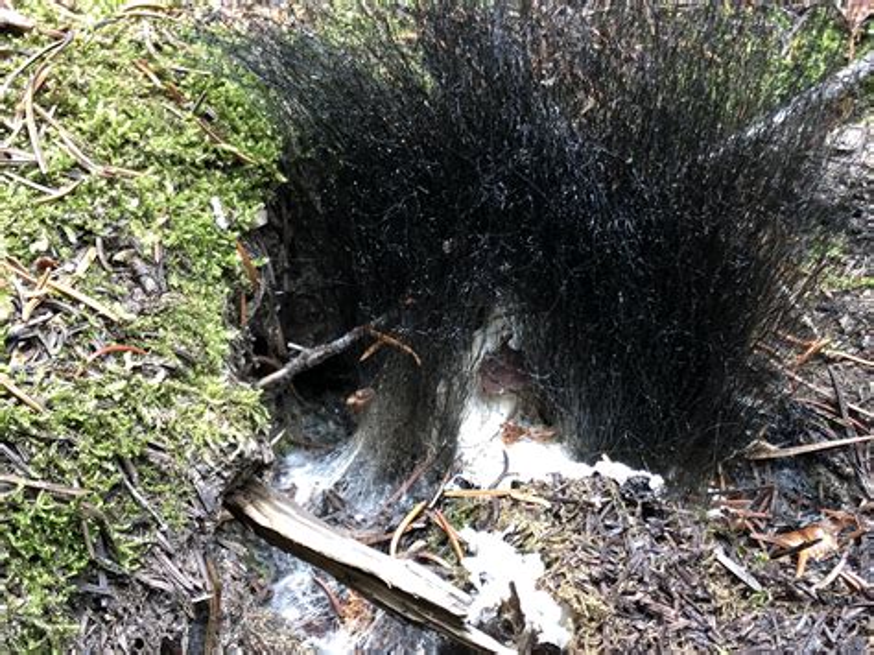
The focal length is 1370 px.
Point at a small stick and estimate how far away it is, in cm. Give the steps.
Position in the image: (316, 357)
Edge pixels: (257, 386), (384, 320)
Size in the image = √((384 − 257)² + (386 − 320)²) = 143 px
Actual size ≈ 4.2 cm
Depth = focal length × actual size ÷ size in the image = 1370 × 4.2 ÷ 143 = 40.2 cm
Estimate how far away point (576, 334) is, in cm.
40.2
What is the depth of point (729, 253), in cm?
39.1
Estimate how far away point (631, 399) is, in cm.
40.0
